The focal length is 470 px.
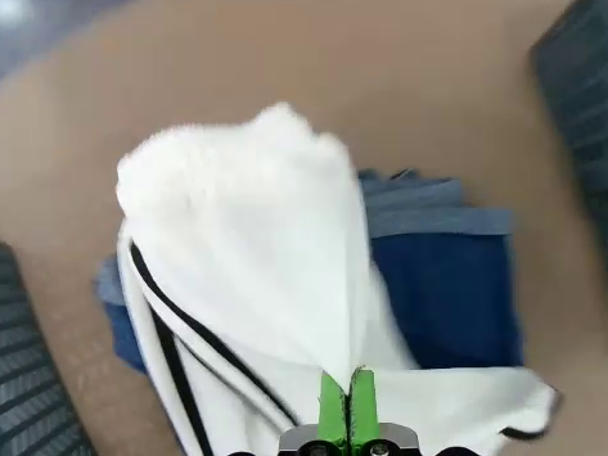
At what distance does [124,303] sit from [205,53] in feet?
0.62

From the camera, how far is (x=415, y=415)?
22.7 cm

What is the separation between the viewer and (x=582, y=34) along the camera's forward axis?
235 mm

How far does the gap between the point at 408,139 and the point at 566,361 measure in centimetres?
21.8

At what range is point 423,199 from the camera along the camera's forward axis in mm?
293

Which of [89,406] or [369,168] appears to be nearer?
[369,168]

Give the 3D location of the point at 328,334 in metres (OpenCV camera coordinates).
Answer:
(0.009, 0.039, 0.169)

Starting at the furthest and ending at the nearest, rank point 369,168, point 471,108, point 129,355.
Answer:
point 471,108 → point 369,168 → point 129,355

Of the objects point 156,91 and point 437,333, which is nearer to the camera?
point 437,333

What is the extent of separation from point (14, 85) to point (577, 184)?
46.8cm

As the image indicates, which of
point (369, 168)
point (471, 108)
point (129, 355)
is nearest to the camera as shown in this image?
point (129, 355)

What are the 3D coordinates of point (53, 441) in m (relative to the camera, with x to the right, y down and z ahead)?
(-0.184, 0.150, 0.277)

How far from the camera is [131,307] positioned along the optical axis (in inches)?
10.12

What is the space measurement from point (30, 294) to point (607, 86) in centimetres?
44.1

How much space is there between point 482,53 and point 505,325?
205mm

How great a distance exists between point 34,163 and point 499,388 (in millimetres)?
376

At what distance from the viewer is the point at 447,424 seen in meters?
0.23

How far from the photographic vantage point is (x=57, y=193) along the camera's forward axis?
330 millimetres

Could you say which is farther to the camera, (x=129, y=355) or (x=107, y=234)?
(x=107, y=234)

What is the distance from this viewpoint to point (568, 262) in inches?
12.70

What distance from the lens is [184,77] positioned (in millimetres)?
328

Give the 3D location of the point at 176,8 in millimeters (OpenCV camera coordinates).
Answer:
(-101, -172, 328)

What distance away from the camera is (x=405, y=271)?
289 millimetres
